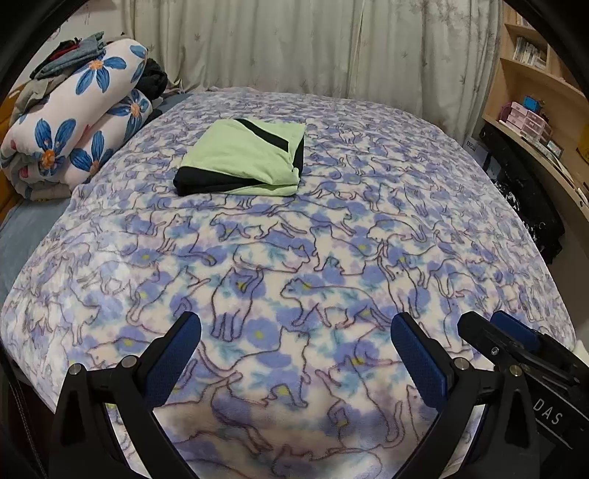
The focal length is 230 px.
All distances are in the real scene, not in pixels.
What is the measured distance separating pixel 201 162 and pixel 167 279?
28.5cm

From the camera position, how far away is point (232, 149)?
1.585 ft

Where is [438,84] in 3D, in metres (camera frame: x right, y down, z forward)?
(0.860, -0.974, 0.855)

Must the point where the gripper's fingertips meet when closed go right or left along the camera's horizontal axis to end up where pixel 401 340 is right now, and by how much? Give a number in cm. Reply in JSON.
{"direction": "right", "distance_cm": 5.4}

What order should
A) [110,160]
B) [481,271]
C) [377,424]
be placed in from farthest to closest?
[110,160] > [481,271] > [377,424]

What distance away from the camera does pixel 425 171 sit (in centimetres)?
58.9

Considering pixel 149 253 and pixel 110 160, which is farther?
pixel 110 160

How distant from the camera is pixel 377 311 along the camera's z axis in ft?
0.951

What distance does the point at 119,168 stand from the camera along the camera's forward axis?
48.8 cm

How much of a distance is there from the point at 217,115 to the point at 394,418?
96.4 cm

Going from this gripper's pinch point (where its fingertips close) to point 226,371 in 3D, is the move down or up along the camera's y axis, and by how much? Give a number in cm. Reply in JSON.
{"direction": "down", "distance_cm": 9.7}

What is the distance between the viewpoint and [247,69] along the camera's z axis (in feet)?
3.453

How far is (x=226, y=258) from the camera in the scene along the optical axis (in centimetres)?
32.7

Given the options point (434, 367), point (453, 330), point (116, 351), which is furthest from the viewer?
point (453, 330)

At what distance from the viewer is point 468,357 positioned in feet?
0.740

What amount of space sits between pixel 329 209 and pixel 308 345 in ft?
0.872

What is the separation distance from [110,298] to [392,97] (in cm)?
160.8

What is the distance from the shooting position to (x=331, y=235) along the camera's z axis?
38.1 cm

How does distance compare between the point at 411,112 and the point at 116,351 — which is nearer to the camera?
the point at 116,351

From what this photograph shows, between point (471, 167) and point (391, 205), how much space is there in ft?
2.052

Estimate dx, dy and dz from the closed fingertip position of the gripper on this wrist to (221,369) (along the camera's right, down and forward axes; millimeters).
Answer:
(-78, 96, 83)

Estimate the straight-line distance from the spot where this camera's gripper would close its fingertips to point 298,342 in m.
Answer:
0.140

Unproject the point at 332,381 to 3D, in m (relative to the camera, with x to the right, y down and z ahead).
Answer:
(0.043, 0.144, 0.216)

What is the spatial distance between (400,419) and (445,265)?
11.67 inches

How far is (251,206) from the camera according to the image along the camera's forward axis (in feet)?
1.358

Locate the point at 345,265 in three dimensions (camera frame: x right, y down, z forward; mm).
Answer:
(80, 24, 339)

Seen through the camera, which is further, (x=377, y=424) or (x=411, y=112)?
(x=411, y=112)
